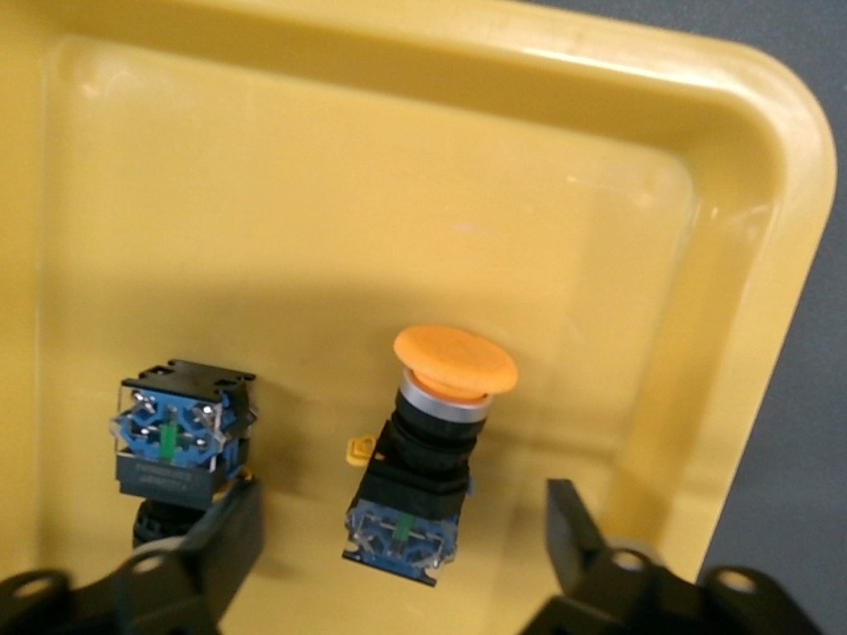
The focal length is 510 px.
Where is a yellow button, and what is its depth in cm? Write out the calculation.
Location: (457, 364)
Edges: (396, 352), (517, 376)
Size in pixels = √((517 - 396)² + (376 - 352)²) = 123 px
Physical size ≈ 3.8 cm
Depth = focal length · physical size / size in pixels = 510 · 3.8 / 123 = 15.8 cm
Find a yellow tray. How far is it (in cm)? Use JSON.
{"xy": [257, 185], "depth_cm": 17.0}
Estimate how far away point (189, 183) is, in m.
0.17
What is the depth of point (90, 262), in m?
0.18
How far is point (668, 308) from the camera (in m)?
0.17
